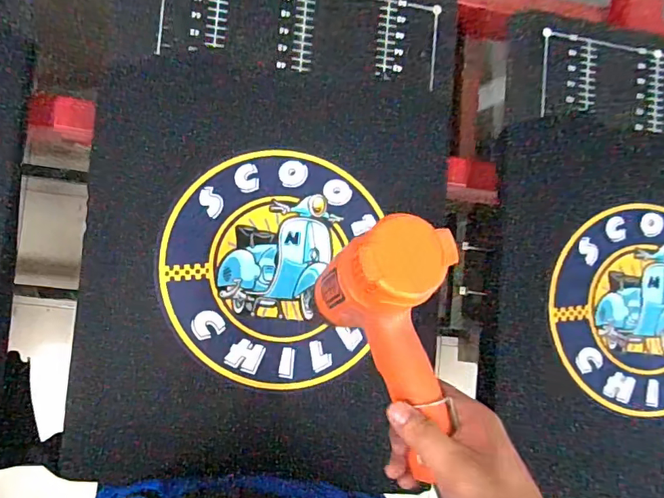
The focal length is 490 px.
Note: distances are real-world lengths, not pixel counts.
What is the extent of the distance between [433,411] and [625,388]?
43.1cm

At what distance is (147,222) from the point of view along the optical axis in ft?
1.664

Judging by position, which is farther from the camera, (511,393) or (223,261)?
(511,393)

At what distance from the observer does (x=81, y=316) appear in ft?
1.555

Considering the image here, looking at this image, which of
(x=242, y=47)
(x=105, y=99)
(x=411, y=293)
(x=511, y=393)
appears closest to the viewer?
(x=411, y=293)

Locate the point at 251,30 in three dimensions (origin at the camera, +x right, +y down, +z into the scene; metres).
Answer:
(-0.096, -0.245, 0.572)

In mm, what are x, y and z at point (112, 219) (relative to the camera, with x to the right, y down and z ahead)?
(-232, -31, 494)

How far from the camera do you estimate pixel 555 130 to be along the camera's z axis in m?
0.691

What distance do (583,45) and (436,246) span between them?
0.512 m

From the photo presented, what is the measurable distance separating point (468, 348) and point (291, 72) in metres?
0.410

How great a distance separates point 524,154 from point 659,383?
0.342 m

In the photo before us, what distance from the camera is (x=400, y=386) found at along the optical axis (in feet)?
1.198

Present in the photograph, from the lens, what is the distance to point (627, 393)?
662 mm

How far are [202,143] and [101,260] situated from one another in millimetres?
168

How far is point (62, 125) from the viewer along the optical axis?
1.773 feet

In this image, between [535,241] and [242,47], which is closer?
[242,47]

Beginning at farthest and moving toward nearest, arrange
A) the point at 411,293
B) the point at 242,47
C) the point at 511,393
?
1. the point at 511,393
2. the point at 242,47
3. the point at 411,293

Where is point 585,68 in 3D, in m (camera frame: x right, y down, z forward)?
(0.316, -0.226, 0.708)

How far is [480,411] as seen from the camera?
35.5cm

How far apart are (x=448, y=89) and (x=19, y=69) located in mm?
493

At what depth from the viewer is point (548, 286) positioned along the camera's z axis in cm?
65.0

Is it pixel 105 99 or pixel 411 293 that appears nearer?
pixel 411 293

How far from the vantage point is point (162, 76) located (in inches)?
20.98
